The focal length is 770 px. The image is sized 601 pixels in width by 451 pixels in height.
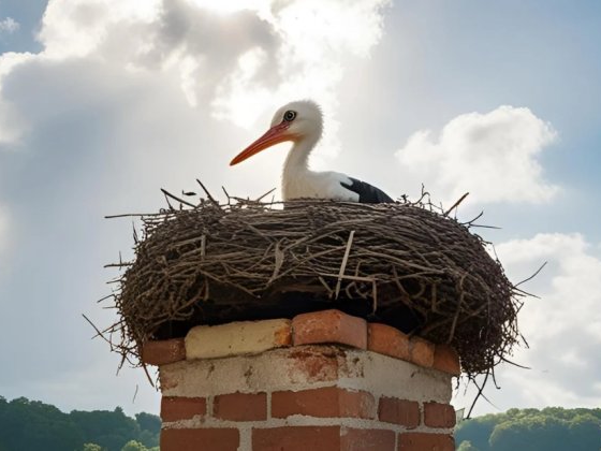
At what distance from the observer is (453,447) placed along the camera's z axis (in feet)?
10.6

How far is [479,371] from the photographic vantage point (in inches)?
136

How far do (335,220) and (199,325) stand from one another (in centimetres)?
65

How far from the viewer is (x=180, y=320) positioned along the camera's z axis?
2.91 metres

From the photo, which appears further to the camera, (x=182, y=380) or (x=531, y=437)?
(x=531, y=437)

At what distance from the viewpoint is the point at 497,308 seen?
3079 millimetres

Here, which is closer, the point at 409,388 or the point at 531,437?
the point at 409,388

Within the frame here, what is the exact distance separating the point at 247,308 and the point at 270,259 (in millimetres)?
279

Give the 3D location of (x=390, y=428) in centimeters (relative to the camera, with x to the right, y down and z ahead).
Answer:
(32, 72, 276)

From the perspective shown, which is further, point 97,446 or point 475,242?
point 97,446

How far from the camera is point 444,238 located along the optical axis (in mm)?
2983

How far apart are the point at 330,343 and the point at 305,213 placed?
0.51 m

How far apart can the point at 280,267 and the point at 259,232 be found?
20 cm

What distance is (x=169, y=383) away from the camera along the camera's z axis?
295 cm

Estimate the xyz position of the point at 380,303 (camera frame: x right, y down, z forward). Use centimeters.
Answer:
(28, 28, 275)

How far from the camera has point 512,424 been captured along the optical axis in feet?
186

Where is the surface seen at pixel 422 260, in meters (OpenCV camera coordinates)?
(0.43, 0.12, 2.75)

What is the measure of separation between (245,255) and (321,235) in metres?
0.27

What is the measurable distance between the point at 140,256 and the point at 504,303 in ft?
4.88

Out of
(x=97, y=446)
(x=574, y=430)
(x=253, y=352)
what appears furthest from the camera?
(x=574, y=430)

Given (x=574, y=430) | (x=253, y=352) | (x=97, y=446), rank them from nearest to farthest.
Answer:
(x=253, y=352) → (x=97, y=446) → (x=574, y=430)

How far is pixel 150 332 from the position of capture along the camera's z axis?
3031mm

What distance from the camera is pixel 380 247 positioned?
8.76 feet
